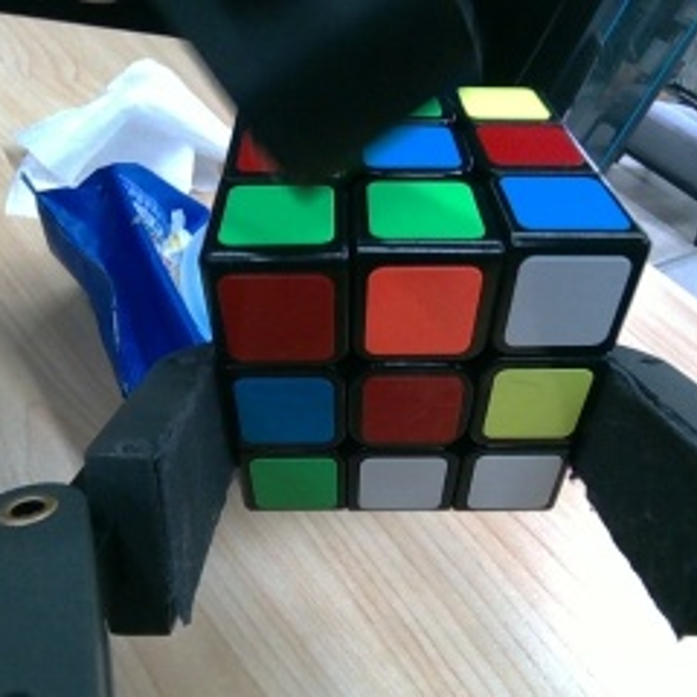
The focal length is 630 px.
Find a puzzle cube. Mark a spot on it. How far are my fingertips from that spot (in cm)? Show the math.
Where the fingertips would meet: at (401, 385), depth: about 11.2 cm
Puzzle cube: at (399, 312), depth: about 8.1 cm
Forward = object depth - fingertip depth = 8.1 - 11.2 = -3.1 cm
Right of the fingertips: about -0.3 cm
Down from the fingertips: about -1.1 cm
Straight-line distance = sqrt(forward^2 + right^2 + down^2) = sqrt((-3.1)^2 + (-0.3)^2 + (-1.1)^2) = 3.3 cm
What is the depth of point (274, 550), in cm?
18.6
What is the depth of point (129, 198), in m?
0.198
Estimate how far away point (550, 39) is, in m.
1.309
